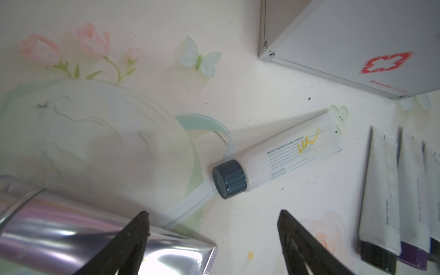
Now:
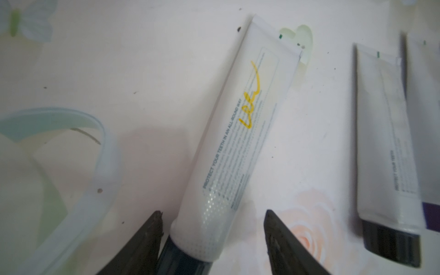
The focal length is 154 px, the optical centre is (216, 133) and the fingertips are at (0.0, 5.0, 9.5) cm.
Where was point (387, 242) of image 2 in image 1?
[378, 255]
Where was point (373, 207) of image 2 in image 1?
[370, 233]
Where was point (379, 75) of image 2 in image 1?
[384, 150]
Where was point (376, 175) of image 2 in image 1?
[376, 212]
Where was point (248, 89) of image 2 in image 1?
[309, 137]
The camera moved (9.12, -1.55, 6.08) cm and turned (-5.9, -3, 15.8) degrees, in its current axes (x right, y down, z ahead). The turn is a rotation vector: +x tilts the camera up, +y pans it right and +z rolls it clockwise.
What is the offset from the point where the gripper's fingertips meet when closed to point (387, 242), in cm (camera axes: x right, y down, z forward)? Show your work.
Same point in image 1: (378, 255)
Lens distortion: small, but non-square pixels can throw off triangulation
Depth by eye: about 10.5 cm
Right of the camera: about 11.7 cm
Down from the camera: about 7.0 cm
From the fingertips = (right, down, depth) - fingertips = (11.7, 7.0, 10.5) - (0.0, 5.0, 9.5) = (11.7, 2.0, 1.0) cm
Would closing now pinch that exact spot? no
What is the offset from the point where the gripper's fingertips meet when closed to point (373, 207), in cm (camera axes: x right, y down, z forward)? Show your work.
Same point in image 1: (370, 233)
Lens distortion: small, but non-square pixels can throw off triangulation
Depth by eye: about 11.1 cm
Right of the camera: about 11.3 cm
Down from the camera: about 5.0 cm
From the fingertips = (right, down, depth) - fingertips = (11.3, 5.0, 11.1) - (0.0, 5.0, 9.5) = (11.3, 0.0, 1.6) cm
Would closing now pinch that exact spot? no
